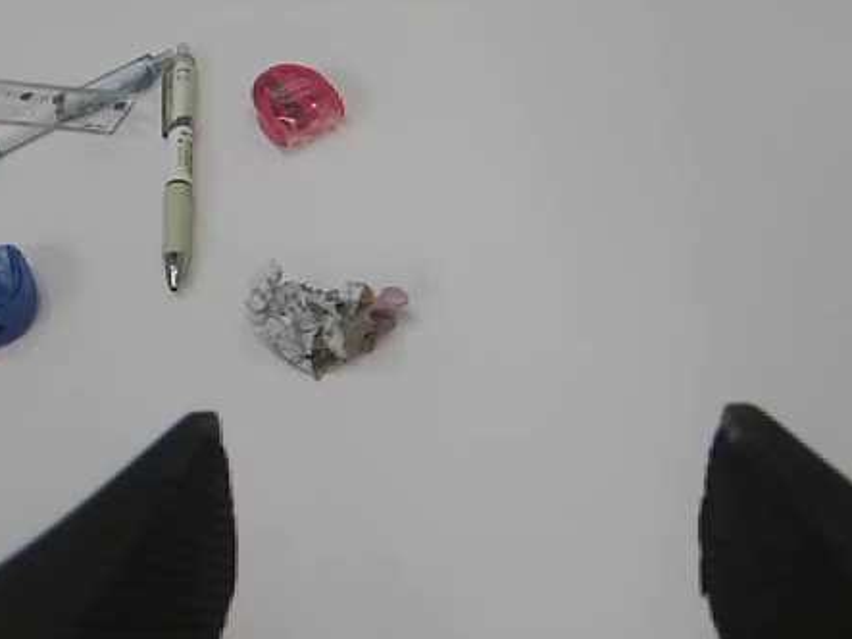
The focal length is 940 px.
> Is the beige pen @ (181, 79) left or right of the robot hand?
left
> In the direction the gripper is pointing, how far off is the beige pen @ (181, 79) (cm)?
35.6
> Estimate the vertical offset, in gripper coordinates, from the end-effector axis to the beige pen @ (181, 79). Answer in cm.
4.8 down
